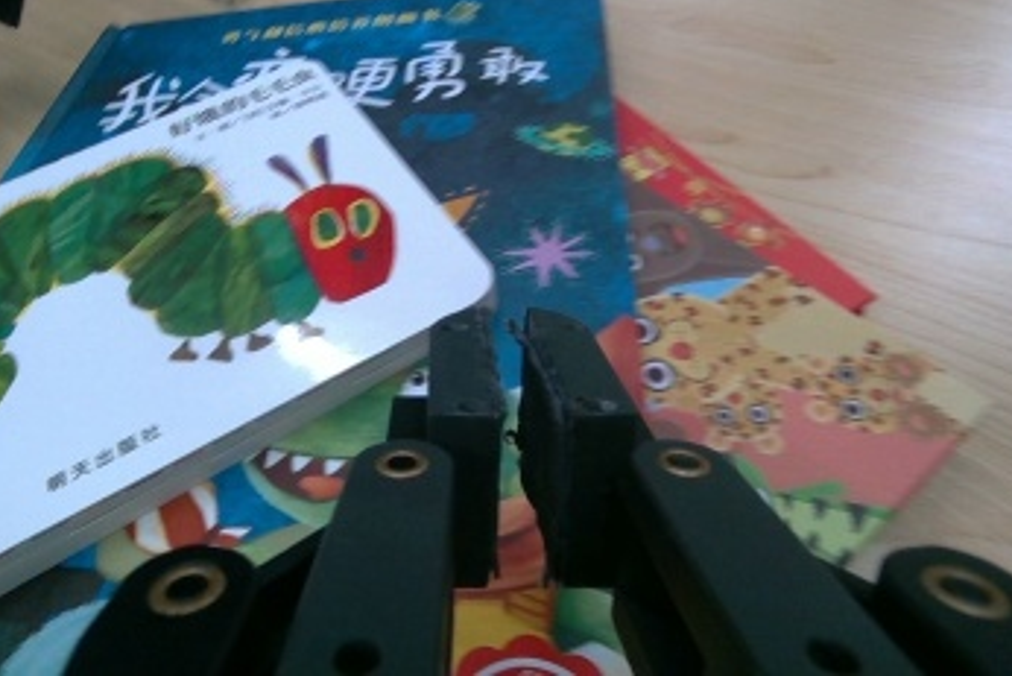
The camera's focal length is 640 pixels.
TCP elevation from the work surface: 6.4 centimetres
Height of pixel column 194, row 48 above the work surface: 2.9 centimetres
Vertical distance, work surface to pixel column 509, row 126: 2.9 centimetres
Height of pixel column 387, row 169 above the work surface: 3.8 centimetres
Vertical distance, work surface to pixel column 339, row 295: 3.8 centimetres
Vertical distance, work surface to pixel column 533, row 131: 2.9 centimetres
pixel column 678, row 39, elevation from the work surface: 0.0 centimetres
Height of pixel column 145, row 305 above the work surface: 3.9 centimetres
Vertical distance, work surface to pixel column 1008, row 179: 0.0 centimetres
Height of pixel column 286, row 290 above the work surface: 3.8 centimetres
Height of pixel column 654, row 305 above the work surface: 2.0 centimetres
